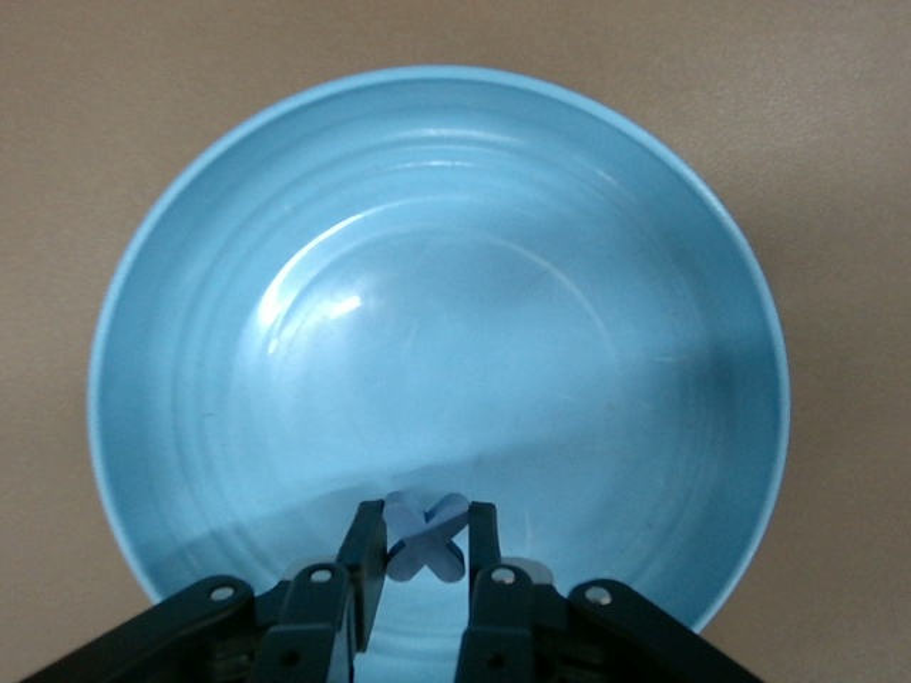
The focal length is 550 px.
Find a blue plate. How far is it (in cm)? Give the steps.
Pixel: (157, 271)
Edge pixels: (99, 321), (787, 361)
Apparent size = √((787 − 99)² + (361 − 321)²) = 689 px
True size ≈ 19.1 cm
Depth = focal length × true size / apparent size = 550 × 19.1 / 689 = 15.2 cm
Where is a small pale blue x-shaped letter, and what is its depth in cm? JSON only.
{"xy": [427, 535], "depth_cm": 15.4}
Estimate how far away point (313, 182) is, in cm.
16.2
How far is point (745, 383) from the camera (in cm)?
16.3
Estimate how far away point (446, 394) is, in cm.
17.8
